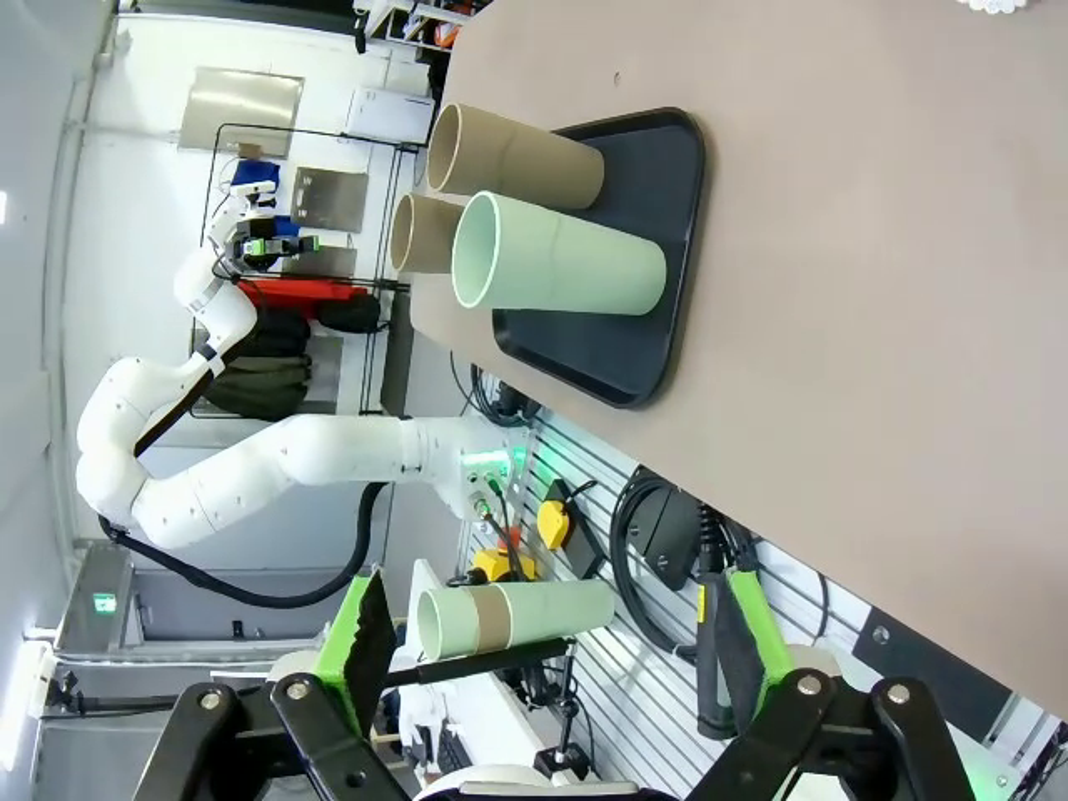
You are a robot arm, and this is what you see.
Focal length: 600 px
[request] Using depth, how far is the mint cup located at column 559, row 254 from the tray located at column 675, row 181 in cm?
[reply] 13.5
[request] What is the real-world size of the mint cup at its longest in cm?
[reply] 17.4
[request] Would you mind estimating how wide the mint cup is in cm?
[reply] 7.5
